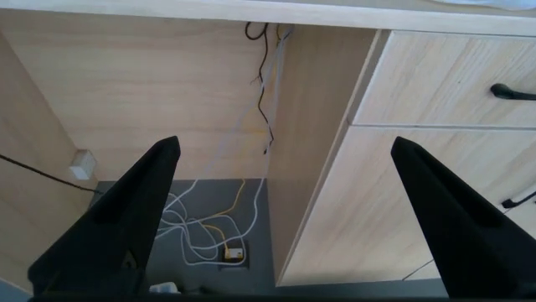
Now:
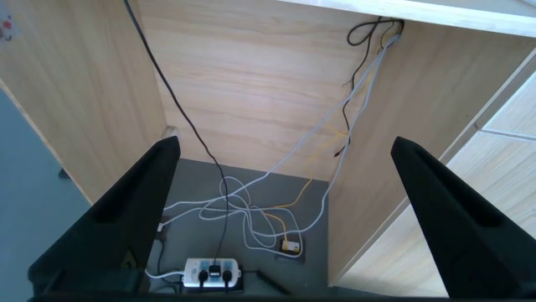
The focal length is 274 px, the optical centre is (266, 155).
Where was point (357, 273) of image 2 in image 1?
[297, 270]
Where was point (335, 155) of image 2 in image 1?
[264, 152]
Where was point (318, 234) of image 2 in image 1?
[260, 235]
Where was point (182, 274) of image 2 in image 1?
out of view
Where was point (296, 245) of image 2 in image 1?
[239, 251]
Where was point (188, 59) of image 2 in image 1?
[77, 76]
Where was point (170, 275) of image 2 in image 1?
out of view
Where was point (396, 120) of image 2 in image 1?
[299, 114]
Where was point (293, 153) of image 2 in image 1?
[223, 156]
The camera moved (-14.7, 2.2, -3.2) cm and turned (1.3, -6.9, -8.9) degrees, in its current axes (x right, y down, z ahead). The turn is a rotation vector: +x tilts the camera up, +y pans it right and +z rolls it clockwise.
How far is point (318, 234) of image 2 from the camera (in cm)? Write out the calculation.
In image 1: (260, 235)
Lens distortion: small
Corrected for the turn = (260, 235) rotated by (-1.3, 6.9, 8.9) degrees = (280, 243)
Disparity in x = 280 − 318 = -38 px
Pixels from centre = 280 − 266 = 14 px
Depth = (focal length × move right − pixels from centre × move ahead) / disparity = (274 × (-14.7) − 14 × (-3.2)) / (-38) = (-4027.8 − (-44.8)) / (-38) = -3983 / (-38) = 104.8 cm
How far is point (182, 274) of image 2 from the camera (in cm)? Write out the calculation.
In image 1: out of view, so can't triangulate
Depth ≈ 89.7 cm
